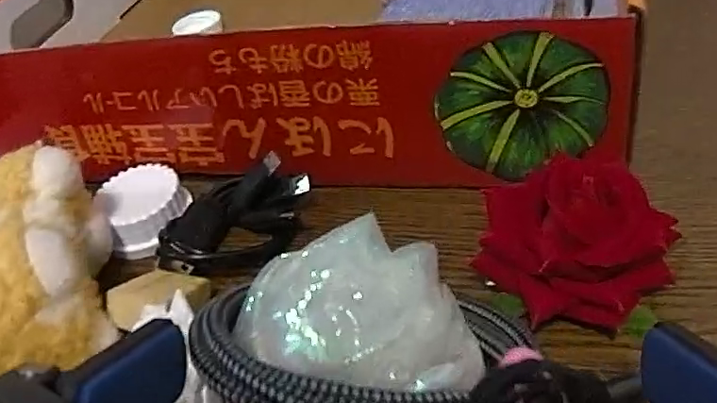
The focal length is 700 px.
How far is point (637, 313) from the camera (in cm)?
20.2
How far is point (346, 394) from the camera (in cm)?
13.7
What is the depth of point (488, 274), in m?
0.211
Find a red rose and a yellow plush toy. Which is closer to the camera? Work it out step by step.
Red rose: pixel (575, 238), depth ~ 19.4 cm
Yellow plush toy: pixel (8, 293), depth ~ 16.5 cm
Depths: 16.5 < 19.4
Answer: yellow plush toy
